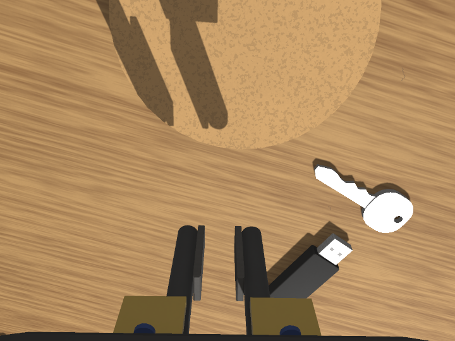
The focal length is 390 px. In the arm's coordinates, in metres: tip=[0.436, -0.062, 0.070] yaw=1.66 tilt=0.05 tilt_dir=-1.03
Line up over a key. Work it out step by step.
Key: at (372, 204)
Going straight down, the gripper lands at: (223, 187)
Gap right in the image ~ 0.070 m
Gap up in the image ~ -0.004 m
Image right, in the arm's axes = (cos(yaw), sin(yaw)) = (cos(1.66), sin(1.66)) = (-0.089, 0.996)
Image up, in the arm's axes = (-sin(yaw), cos(yaw)) = (-0.996, -0.089)
Move = gap right * image right + gap up * image up = 0.070 * (-0.089, 0.996) + (-0.004) * (-0.996, -0.089) = (-0.002, 0.070) m
Goal = tip + move = (0.436, -0.062) + (-0.002, 0.070) = (0.434, 0.008) m
Length of the move = sqrt((-0.002)**2 + 0.070**2) = 0.070 m
Lined up already (within 0.02 m)? 0.070 >= 0.02, so no
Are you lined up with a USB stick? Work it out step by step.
USB stick: at (310, 269)
Going straight down, the gripper lands at: (223, 187)
Gap right in the image ~ 0.045 m
Gap up in the image ~ -0.041 m
Image right, in the arm's axes = (cos(yaw), sin(yaw)) = (cos(1.66), sin(1.66)) = (-0.089, 0.996)
Image up, in the arm's axes = (-sin(yaw), cos(yaw)) = (-0.996, -0.089)
Move = gap right * image right + gap up * image up = 0.045 * (-0.089, 0.996) + (-0.041) * (-0.996, -0.089) = (0.037, 0.048) m
Goal = tip + move = (0.436, -0.062) + (0.037, 0.048) = (0.473, -0.014) m
Length of the move = sqrt(0.037**2 + 0.048**2) = 0.061 m
Lined up (within 0.02 m)? 0.061 >= 0.02, so no
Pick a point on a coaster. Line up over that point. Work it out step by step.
Coaster: at (244, 63)
Going straight down, the gripper lands at: (223, 187)
Gap right in the image ~ 0.007 m
Gap up in the image ~ 0.059 m
Image right, in the arm's axes = (cos(yaw), sin(yaw)) = (cos(1.66), sin(1.66)) = (-0.089, 0.996)
Image up, in the arm's axes = (-sin(yaw), cos(yaw)) = (-0.996, -0.089)
Move = gap right * image right + gap up * image up = 0.007 * (-0.089, 0.996) + 0.059 * (-0.996, -0.089) = (-0.059, 0.002) m
Goal = tip + move = (0.436, -0.062) + (-0.059, 0.002) = (0.377, -0.060) m
Length of the move = sqrt((-0.059)**2 + 0.002**2) = 0.059 m
Lined up already (within 0.02 m)? 0.059 >= 0.02, so no
